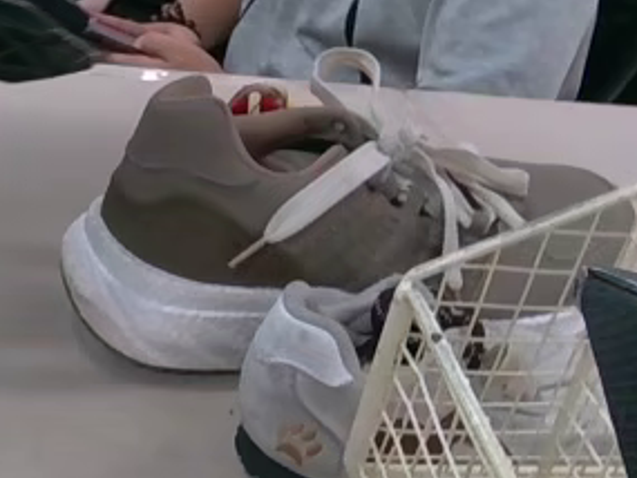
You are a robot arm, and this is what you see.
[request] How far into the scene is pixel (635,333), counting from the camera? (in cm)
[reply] 9.6 cm
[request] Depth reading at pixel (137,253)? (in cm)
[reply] 34.5 cm
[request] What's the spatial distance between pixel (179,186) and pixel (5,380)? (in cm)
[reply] 9.9 cm
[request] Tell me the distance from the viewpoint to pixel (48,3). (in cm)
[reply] 33.0 cm
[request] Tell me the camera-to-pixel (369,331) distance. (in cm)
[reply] 30.3 cm
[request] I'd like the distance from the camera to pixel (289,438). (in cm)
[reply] 29.8 cm
